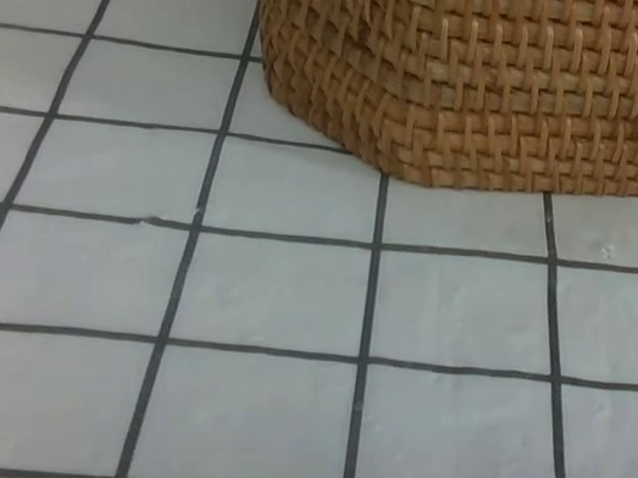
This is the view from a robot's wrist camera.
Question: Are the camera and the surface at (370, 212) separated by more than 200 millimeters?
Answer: Yes.

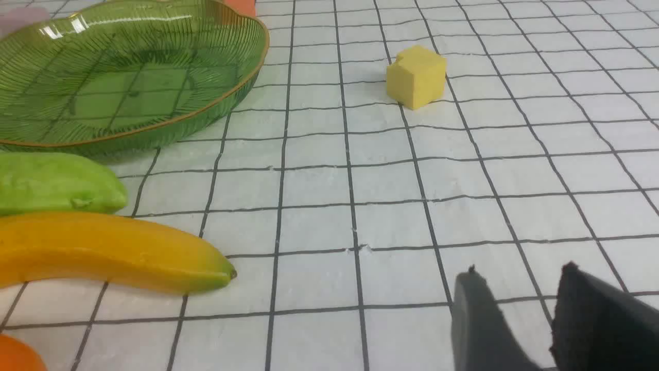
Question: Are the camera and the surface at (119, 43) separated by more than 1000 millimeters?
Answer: No.

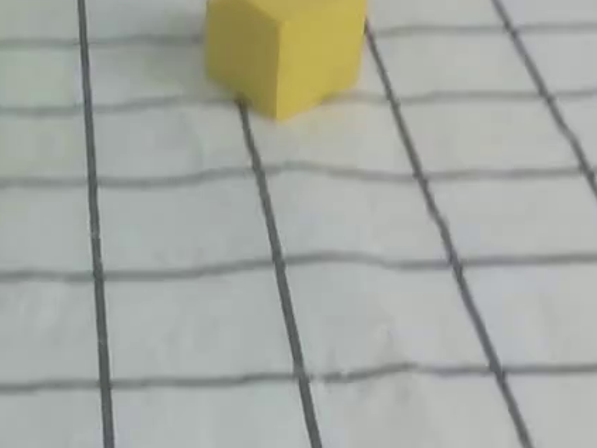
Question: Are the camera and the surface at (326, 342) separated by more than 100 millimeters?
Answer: Yes.

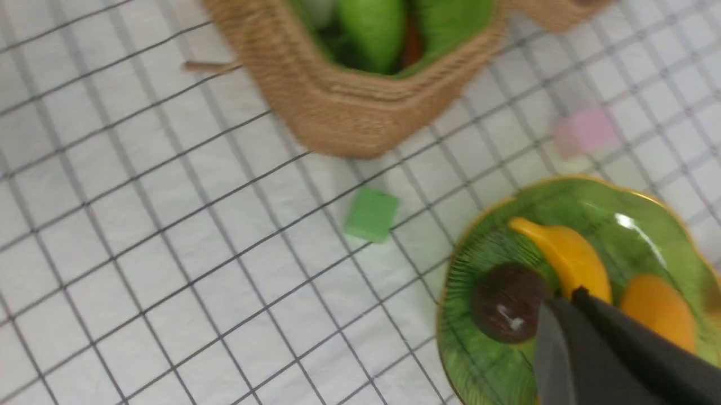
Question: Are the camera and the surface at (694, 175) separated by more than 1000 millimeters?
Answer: No.

